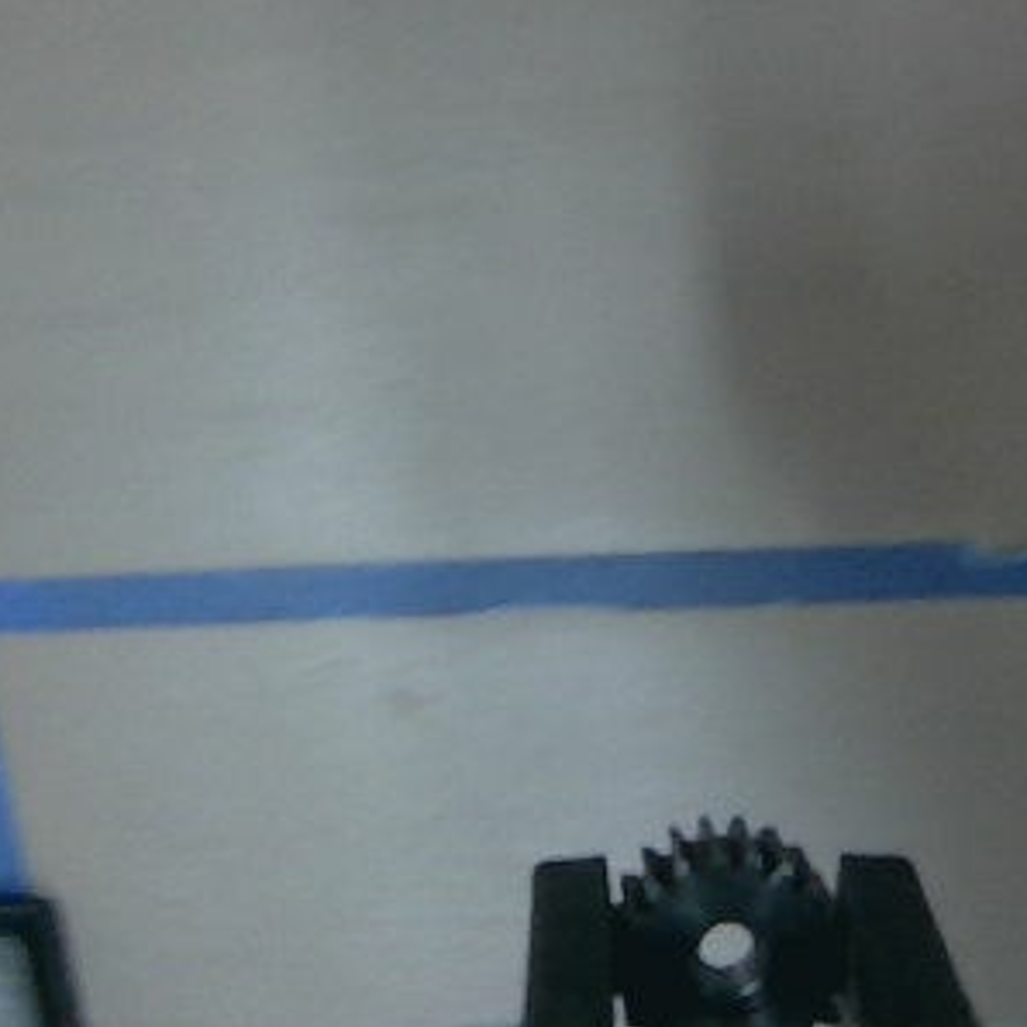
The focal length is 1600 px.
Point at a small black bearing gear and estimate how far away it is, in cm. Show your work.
Pixel: (722, 928)
Edge pixels: (618, 949), (842, 949)
Size in the image = 842 - 618 = 224 px
Physical size ≈ 2.0 cm
Distance from the camera = focal length * physical size / size in the image = 1600 * 2.0 / 224 = 14.3 cm
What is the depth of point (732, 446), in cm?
25.3
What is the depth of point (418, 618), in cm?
26.6
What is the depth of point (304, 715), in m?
0.273
